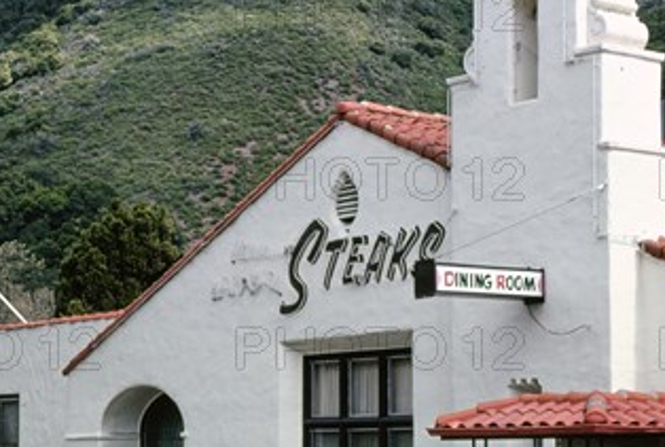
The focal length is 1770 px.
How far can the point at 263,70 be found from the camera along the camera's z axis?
68.2 metres

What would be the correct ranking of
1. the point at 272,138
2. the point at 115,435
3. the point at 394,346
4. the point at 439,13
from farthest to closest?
the point at 439,13
the point at 272,138
the point at 115,435
the point at 394,346

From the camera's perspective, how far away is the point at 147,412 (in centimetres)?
2651

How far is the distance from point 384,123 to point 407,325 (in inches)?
97.4

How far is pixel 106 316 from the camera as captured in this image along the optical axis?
89.1 ft

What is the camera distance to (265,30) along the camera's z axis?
7138cm

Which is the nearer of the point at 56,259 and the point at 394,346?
the point at 394,346

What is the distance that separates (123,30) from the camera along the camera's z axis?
78.7 m

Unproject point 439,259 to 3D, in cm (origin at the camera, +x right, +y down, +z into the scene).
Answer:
(122, 41, 2024)

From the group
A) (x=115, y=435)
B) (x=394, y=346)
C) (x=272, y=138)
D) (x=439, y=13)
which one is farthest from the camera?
(x=439, y=13)

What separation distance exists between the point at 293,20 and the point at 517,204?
53921 mm

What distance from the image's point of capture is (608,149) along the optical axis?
18.2m

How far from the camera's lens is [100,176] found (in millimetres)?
65359

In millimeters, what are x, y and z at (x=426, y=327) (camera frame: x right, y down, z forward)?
(1100, 1212, 20663)

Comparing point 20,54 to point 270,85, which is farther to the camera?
point 20,54

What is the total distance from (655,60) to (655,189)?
140cm

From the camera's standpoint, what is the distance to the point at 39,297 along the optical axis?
55.7 metres

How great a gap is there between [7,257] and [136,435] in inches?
1394

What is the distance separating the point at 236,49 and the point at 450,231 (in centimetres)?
5074

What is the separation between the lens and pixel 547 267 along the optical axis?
61.8ft

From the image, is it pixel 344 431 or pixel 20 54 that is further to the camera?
pixel 20 54

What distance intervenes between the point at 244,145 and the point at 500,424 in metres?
47.6

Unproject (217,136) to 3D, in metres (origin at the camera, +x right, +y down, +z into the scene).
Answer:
(-4.17, -3.14, 64.61)
